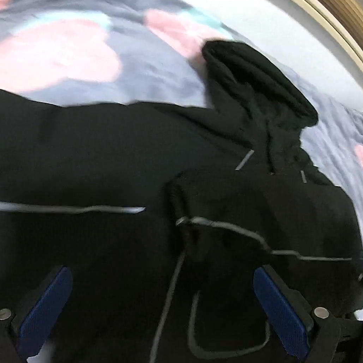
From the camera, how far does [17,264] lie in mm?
114

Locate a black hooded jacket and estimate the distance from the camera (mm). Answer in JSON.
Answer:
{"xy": [84, 159], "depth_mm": 170}

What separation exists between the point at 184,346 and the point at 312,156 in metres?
0.412

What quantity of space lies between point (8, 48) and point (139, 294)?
14.31 inches

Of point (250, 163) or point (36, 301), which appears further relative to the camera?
point (250, 163)

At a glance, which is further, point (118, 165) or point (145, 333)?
point (118, 165)

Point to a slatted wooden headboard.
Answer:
(357,14)

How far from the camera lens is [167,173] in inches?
8.09

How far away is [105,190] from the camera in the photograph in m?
0.168

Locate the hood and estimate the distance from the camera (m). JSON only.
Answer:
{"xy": [258, 82], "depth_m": 0.346}

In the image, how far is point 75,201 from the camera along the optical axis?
15.4cm

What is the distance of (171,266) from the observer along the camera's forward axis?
0.555ft

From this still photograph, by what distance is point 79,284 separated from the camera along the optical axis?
0.131 m

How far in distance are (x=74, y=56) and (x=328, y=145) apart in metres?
0.568

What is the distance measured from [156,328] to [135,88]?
0.852 ft

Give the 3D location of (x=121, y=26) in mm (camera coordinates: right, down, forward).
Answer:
(-101, -286, 313)

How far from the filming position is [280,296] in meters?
0.079

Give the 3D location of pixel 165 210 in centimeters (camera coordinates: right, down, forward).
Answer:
(-1.3, 2.5, 18.8)

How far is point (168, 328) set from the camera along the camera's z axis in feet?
0.474

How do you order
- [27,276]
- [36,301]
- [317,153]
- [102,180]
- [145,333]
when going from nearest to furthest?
[36,301] < [27,276] < [145,333] < [102,180] < [317,153]
